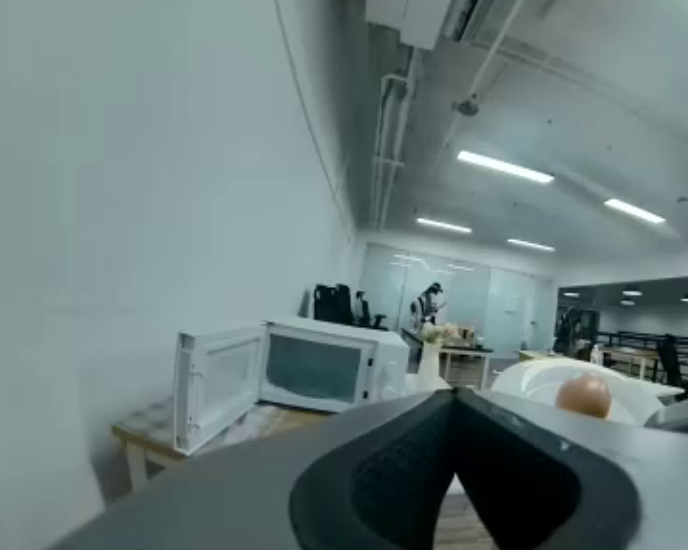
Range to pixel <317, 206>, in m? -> I'd say 2.59 metres.
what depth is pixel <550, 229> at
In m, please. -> About 4.93 metres from the camera.
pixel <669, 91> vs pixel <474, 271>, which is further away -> It's pixel <474, 271>.
